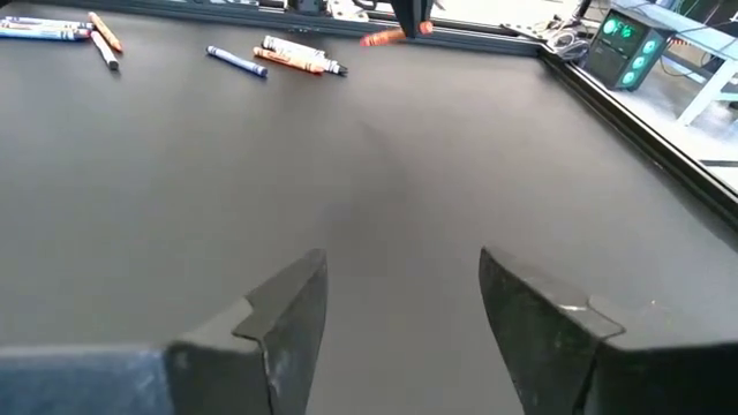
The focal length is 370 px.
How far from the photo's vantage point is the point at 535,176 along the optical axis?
1.124ft

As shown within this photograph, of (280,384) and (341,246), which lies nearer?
(280,384)

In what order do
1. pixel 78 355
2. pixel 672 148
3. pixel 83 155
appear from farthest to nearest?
pixel 672 148, pixel 83 155, pixel 78 355

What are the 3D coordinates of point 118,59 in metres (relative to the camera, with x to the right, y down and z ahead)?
(-0.256, -0.153, 0.385)

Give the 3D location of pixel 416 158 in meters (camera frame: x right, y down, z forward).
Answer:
(0.046, -0.043, 0.336)

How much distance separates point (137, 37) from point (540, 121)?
1.558 feet

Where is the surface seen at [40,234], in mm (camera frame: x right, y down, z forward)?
(-191, 16, 218)

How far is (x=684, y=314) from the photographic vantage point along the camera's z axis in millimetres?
248

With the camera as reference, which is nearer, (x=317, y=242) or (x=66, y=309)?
(x=66, y=309)

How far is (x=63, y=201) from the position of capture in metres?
0.239

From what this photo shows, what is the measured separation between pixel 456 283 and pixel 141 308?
7.12 inches

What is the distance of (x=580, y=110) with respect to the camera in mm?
467

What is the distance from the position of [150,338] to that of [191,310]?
22 mm

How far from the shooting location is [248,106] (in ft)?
1.170

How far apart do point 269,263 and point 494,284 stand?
16.2 cm

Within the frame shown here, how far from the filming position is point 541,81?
52.0cm

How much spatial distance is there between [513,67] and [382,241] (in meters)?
0.418

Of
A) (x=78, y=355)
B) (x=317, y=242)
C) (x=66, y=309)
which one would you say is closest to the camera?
(x=78, y=355)

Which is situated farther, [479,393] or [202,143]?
[202,143]

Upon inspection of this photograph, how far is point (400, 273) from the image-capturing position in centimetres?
23.8

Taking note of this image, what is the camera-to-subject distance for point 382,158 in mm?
327

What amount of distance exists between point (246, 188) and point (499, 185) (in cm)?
21.0

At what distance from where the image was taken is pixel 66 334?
0.589ft
